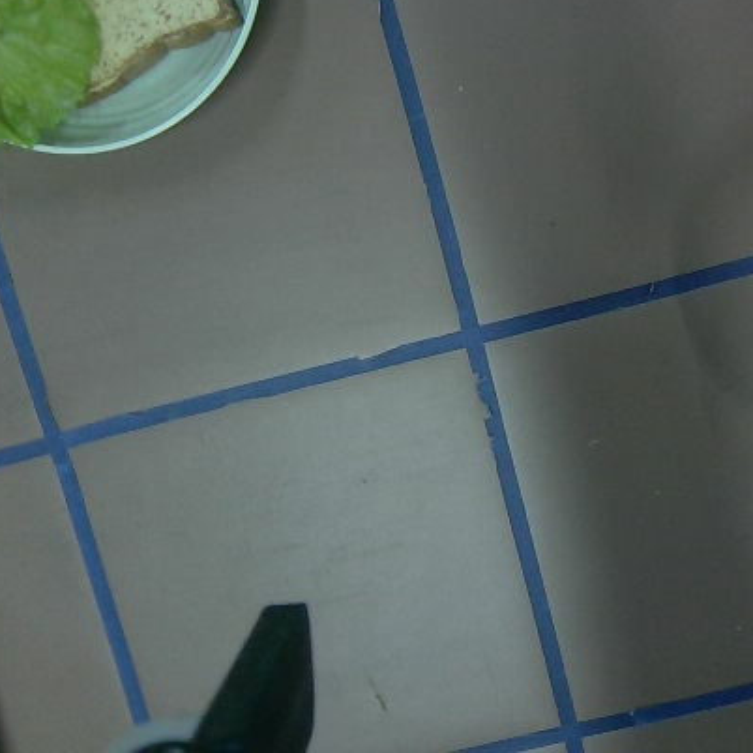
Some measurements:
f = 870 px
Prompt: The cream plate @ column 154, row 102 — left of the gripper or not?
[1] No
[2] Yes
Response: [2]

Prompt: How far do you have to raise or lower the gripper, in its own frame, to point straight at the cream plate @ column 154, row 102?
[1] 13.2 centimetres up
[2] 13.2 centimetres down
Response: [1]

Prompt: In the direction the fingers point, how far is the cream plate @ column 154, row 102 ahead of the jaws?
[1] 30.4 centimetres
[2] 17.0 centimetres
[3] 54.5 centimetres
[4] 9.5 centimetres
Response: [1]

